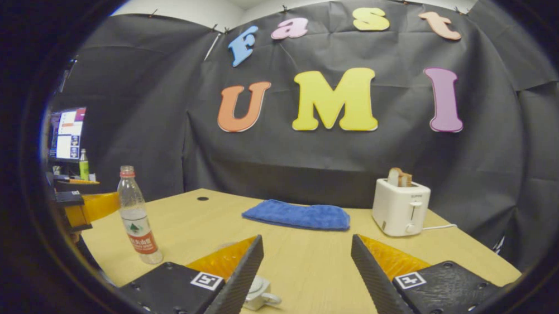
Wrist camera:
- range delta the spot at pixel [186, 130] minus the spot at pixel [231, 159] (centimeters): 20.3
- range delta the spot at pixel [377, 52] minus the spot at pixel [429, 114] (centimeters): 13.5
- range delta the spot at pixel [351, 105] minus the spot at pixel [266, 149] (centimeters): -15.8
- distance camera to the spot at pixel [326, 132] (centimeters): 68.6
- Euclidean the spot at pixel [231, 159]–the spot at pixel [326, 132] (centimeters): 48.2
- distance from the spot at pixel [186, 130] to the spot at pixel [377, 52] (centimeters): 120.2
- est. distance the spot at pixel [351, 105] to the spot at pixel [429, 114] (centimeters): 31.3
